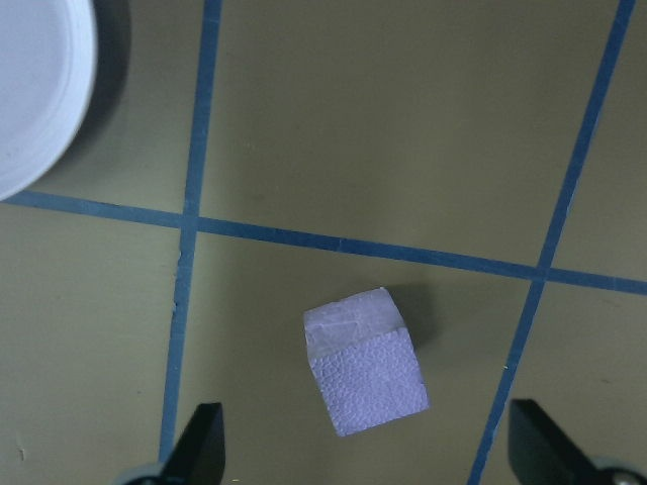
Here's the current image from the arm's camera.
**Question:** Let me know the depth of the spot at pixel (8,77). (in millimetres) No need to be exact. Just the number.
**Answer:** 267

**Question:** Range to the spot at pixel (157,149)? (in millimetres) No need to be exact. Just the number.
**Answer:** 285

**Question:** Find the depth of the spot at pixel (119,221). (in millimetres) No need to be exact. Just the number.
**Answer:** 296

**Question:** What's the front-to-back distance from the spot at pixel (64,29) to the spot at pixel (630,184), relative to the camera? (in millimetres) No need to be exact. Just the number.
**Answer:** 48

